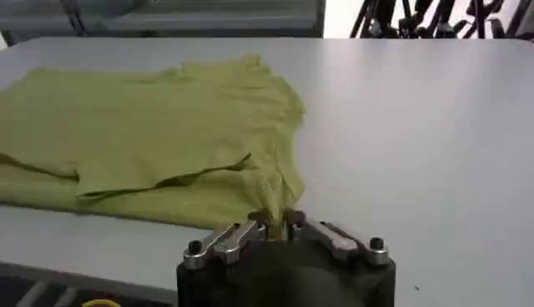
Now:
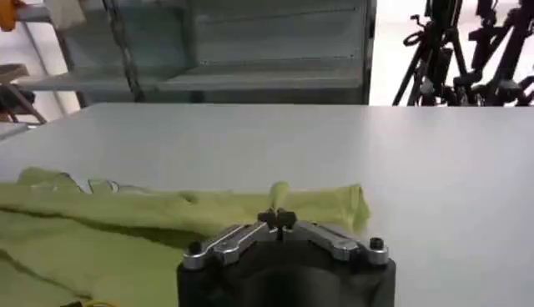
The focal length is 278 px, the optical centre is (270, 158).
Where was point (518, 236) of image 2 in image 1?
[411, 124]
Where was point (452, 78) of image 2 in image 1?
[397, 20]
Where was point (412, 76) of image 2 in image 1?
[363, 19]
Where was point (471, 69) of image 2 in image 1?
[415, 12]
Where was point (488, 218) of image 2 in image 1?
[394, 114]
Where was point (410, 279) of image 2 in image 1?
[332, 152]
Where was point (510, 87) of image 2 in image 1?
[445, 29]
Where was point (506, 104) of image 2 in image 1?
[441, 47]
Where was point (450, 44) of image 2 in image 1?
out of view
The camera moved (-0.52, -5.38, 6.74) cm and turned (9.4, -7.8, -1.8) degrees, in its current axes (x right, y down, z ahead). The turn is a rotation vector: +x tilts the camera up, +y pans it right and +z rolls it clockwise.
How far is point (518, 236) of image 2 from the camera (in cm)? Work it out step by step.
In image 1: (411, 124)
Lens distortion: small
With the camera's turn undone = (411, 124) rotated by (-9.4, 7.8, 1.8) degrees = (462, 174)
Parallax in y = 174 - 236 = -62 px
Pixels from centre = 174 - 158 = 16 px
Depth = (focal length * move down - pixels from centre * move ahead) / parallax = (278 * (-5.38) - 16 * 6.74) / (-62) = (-1495.64 - 107.84) / (-62) = -1603.48 / (-62) = 25.9 cm
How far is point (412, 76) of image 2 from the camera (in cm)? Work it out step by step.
In image 1: (363, 19)
Lens distortion: small
With the camera's turn undone = (363, 19) rotated by (-9.4, 7.8, 1.8) degrees = (403, 70)
Parallax in x = 403 - 412 = -9 px, too small to triangulate
Estimated depth ≈ 121.6 cm
